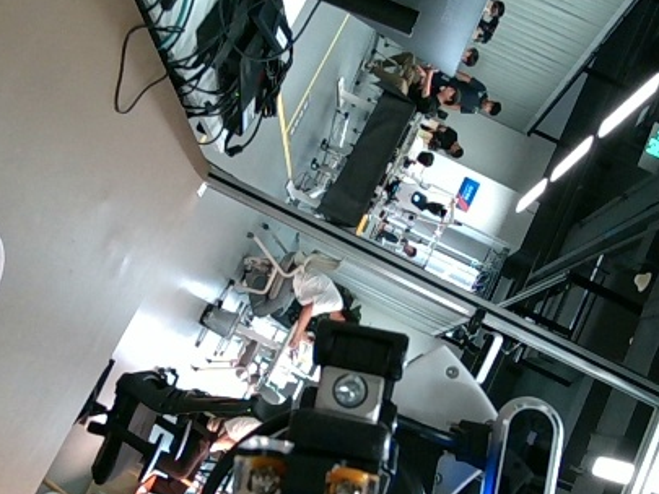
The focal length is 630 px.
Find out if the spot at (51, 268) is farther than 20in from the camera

Yes

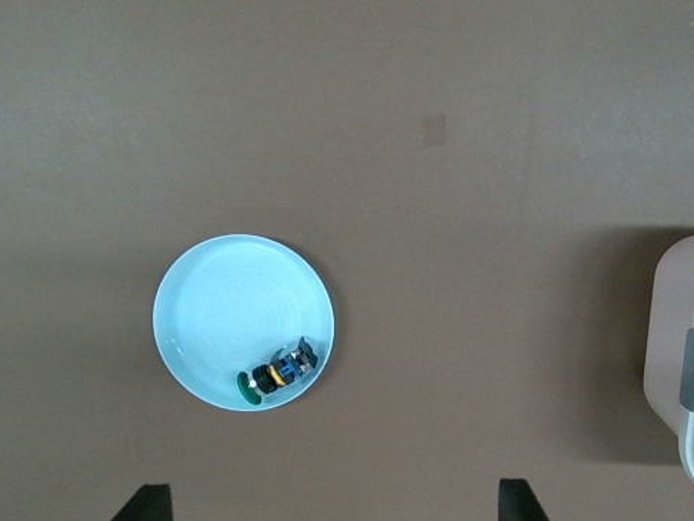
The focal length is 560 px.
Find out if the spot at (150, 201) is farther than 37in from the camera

No

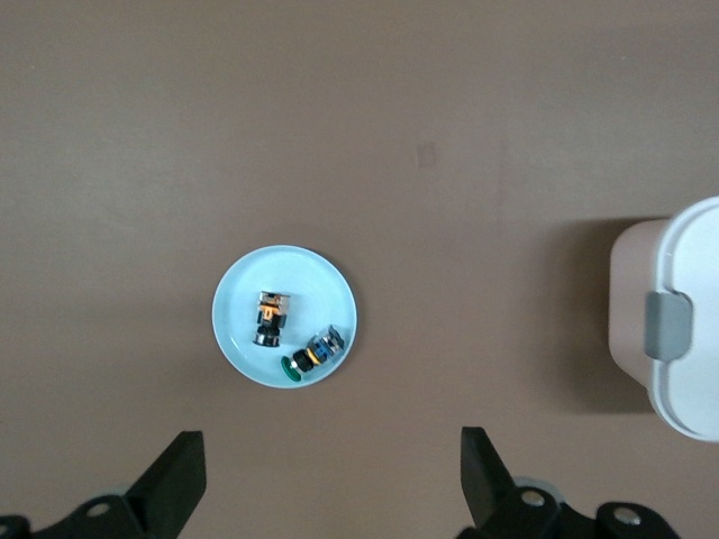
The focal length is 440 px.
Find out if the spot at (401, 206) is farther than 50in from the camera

No

